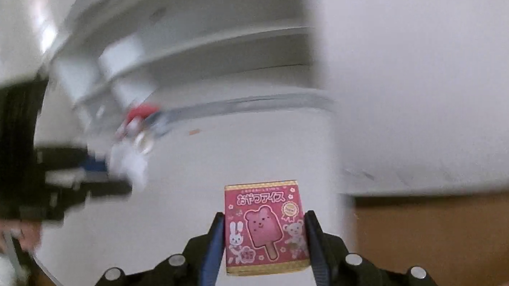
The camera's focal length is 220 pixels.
check: width of the small pink ice-cream box < 2 cm? Return a boolean. False
I'd like the distance from the camera to the small pink ice-cream box. 10.7 cm
